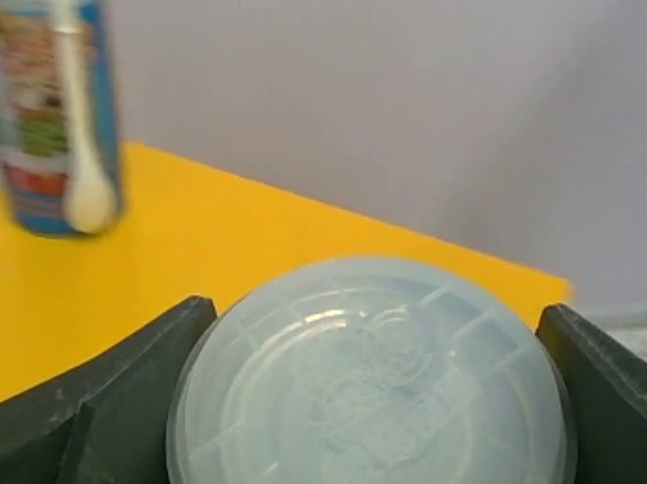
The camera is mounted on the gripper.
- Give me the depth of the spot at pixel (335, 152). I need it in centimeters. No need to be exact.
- The camera sees the spot at pixel (335, 152) at a depth of 72 cm.
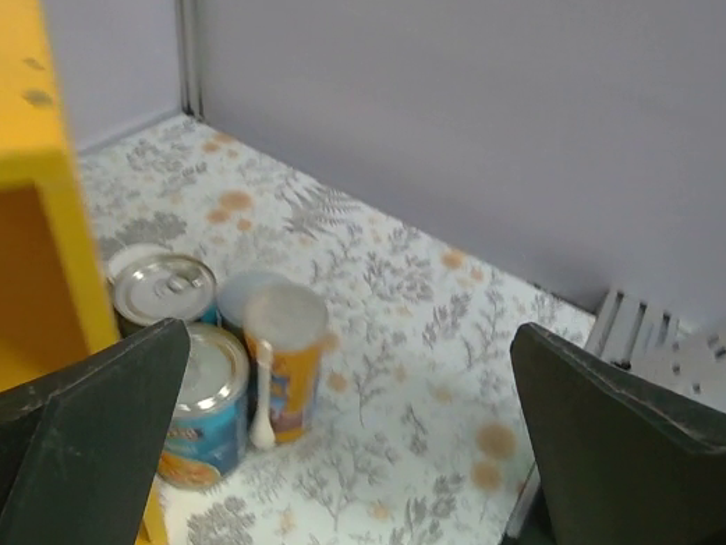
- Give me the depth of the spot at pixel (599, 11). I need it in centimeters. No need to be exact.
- The camera sees the spot at pixel (599, 11) at a depth of 55 cm.
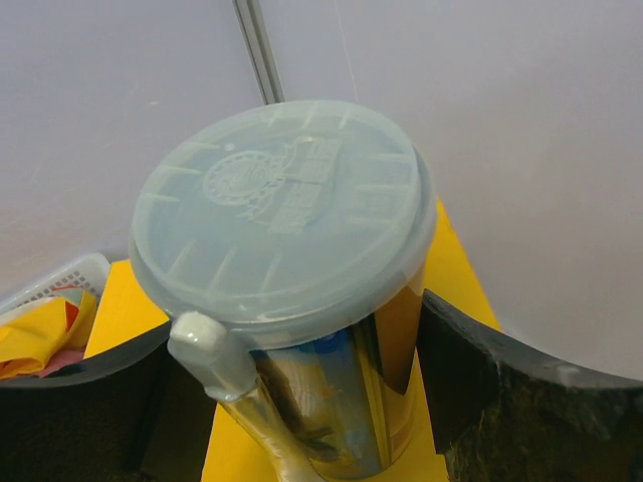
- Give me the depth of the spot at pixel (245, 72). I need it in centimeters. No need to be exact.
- The camera sees the spot at pixel (245, 72) at a depth of 67 cm.
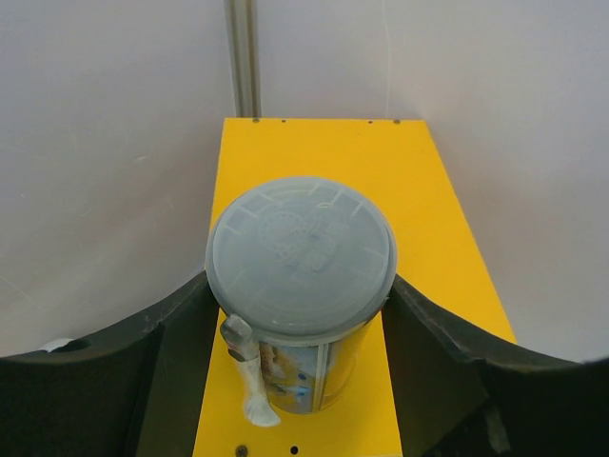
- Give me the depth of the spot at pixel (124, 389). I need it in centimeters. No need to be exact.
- The camera sees the spot at pixel (124, 389) at a depth of 7 cm.
